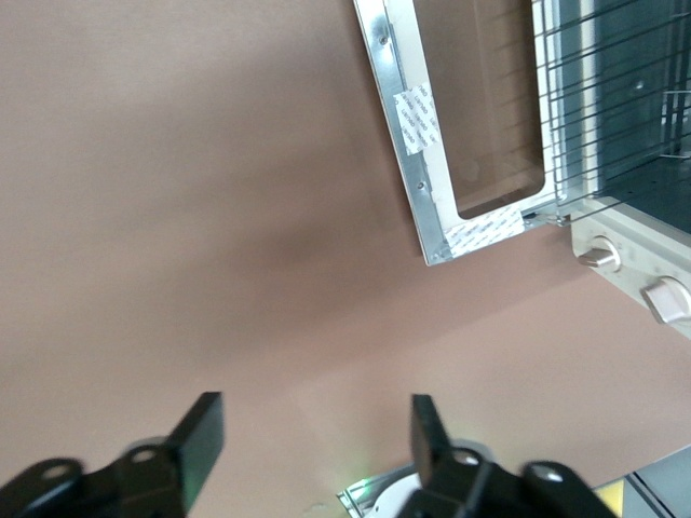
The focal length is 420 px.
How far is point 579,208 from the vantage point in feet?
1.335

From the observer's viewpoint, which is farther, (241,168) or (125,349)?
(125,349)

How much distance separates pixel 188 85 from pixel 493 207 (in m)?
0.304

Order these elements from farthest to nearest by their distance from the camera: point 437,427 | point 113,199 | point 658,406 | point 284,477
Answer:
point 658,406 > point 284,477 > point 113,199 > point 437,427

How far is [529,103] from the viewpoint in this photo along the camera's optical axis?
38.7 centimetres

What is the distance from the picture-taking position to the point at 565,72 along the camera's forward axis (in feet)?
1.102

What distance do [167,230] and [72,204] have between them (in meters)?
0.076

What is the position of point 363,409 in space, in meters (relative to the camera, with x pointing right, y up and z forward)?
(0.017, -0.194, 0.538)

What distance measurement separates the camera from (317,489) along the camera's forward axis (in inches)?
23.51

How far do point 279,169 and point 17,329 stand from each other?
28.9cm

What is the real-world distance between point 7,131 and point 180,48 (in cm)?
14.5

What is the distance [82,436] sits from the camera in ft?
1.514

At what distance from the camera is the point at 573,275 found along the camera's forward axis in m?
0.505

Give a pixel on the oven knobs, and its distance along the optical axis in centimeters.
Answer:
(598, 257), 38.6 centimeters

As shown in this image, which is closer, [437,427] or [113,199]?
[437,427]

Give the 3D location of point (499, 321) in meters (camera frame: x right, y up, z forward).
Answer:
(0.184, -0.076, 0.514)

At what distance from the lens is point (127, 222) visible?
0.362 m

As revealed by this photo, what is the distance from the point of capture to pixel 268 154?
0.360 m
